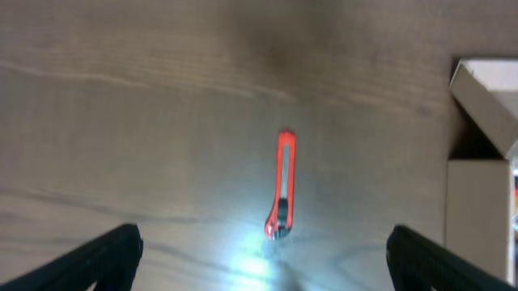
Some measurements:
Exercise: find the lateral displacement from the fingertips to the red utility knife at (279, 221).
Answer:
Should be 1.0 inches to the right.
The red utility knife: how far in front of the fingers, along the direction the hand points?
Answer:
That'd be 8.3 inches.
